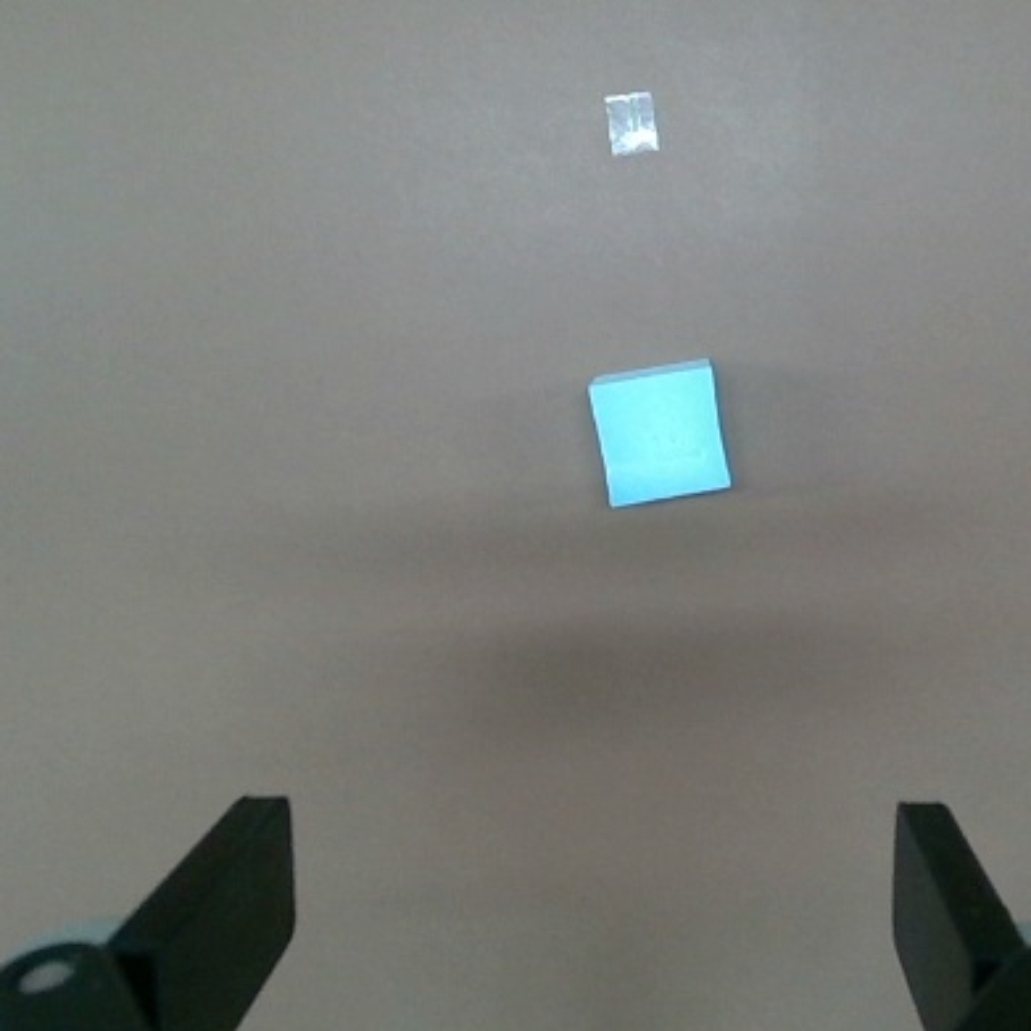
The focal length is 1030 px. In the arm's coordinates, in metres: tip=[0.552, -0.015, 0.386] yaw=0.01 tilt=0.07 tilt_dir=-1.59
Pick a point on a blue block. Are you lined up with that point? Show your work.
Blue block: pixel (657, 412)
Where the gripper would land: (642, 454)
Offset right in the image ~ 0.007 m
Offset up in the image ~ 0.020 m
Image right, in the arm's axes = (cos(yaw), sin(yaw)) = (cos(0.01), sin(0.01)) = (1.000, 0.010)
Image up, in the arm's axes = (-sin(yaw), cos(yaw)) = (-0.010, 1.000)
Move = offset right * image right + offset up * image up = 0.007 * (1.000, 0.010) + 0.020 * (-0.010, 1.000) = (0.007, 0.020) m
Target = tip + move = (0.552, -0.015) + (0.007, 0.020) = (0.559, 0.005) m
Distance to move = sqrt(0.007**2 + 0.020**2) = 0.021 m
Lined up (within 0.02 m)? 0.021 >= 0.02, so no
